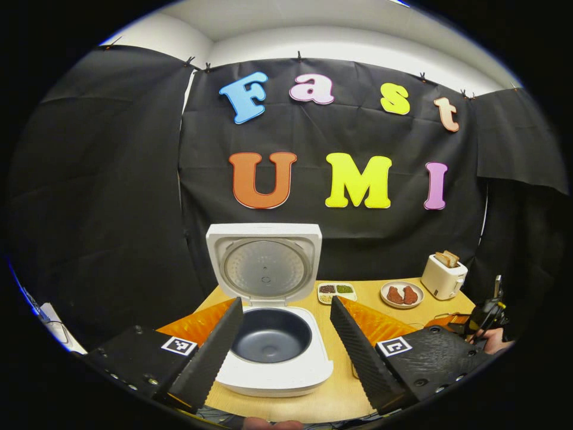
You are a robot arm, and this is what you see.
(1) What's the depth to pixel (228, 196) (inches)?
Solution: About 34.5 in.
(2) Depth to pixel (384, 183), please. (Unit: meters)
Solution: 0.818 m from the camera.
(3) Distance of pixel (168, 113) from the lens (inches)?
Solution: Estimated at 26.1 in.
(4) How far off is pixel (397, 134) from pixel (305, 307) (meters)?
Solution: It comes to 0.969 m.
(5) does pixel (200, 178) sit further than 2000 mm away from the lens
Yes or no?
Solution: No.
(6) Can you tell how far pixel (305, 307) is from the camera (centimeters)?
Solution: It's 59.3 cm away.
